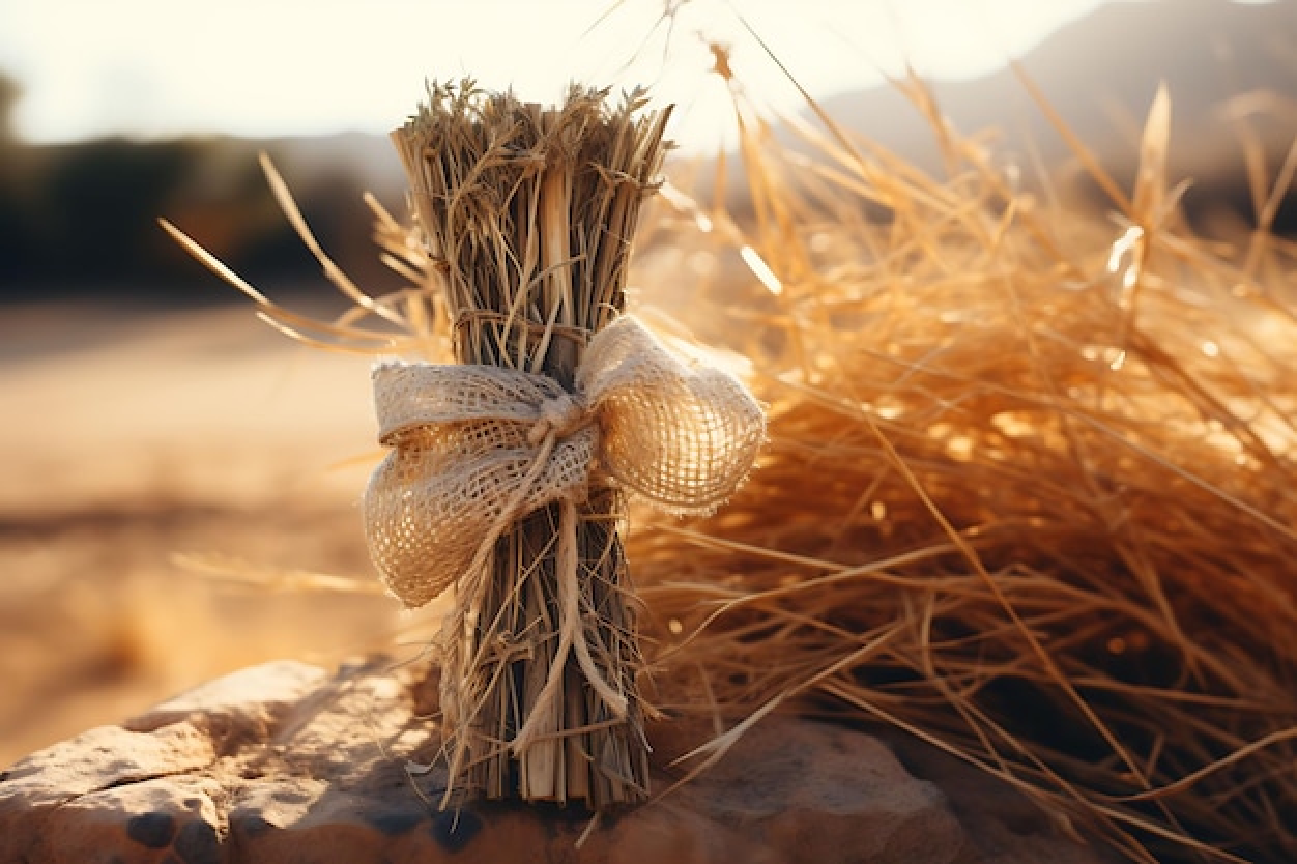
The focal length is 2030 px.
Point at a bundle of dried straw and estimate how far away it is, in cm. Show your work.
Position in the image: (537, 313)
Edges: (519, 102), (550, 798)
Apparent span = √((550 - 519)² + (798 - 102)²) = 697 px
True span ≈ 20.1 cm
Distance from the camera = focal length × true span / apparent span = 2030 × 20.1 / 697 = 58.5 cm
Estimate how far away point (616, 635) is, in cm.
59.3
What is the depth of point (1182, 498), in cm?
74.5
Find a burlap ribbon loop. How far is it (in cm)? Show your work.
Position in the image: (541, 450)
Edges: (367, 496), (748, 396)
Apparent span = √((748 - 367)² + (496 - 396)²) = 394 px
True span ≈ 11.2 cm
Distance from the camera = focal length × true span / apparent span = 2030 × 11.2 / 394 = 57.7 cm
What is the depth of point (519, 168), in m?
0.575
